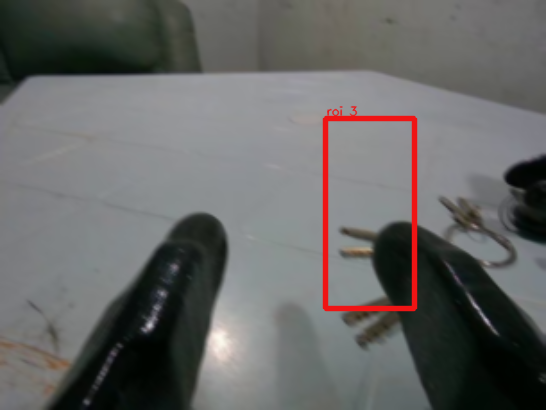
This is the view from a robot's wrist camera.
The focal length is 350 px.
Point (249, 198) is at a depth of 276 millimeters.
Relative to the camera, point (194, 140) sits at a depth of 389 millimeters.
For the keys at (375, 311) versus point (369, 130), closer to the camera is the keys at (375, 311).
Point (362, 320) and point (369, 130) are 319 millimeters apart.
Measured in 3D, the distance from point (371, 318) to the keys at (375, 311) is 5 millimeters.
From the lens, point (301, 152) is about 367 millimeters away.
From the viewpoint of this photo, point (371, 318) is 176 millimeters away.
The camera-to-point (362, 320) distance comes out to 175 millimeters.
